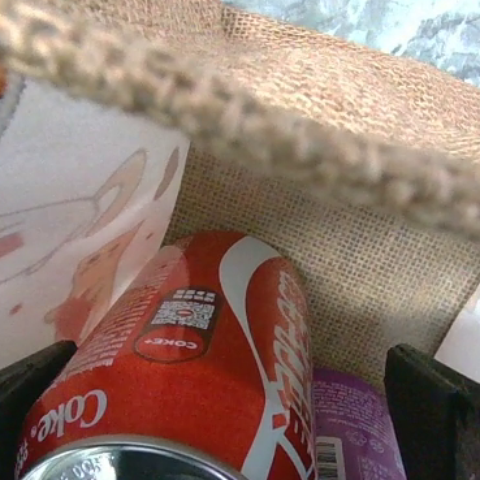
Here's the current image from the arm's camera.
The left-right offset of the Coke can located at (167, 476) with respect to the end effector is 1.2 centimeters left.
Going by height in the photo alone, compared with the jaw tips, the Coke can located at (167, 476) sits lower.
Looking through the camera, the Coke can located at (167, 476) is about 8.9 centimeters away.
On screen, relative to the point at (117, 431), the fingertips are higher.
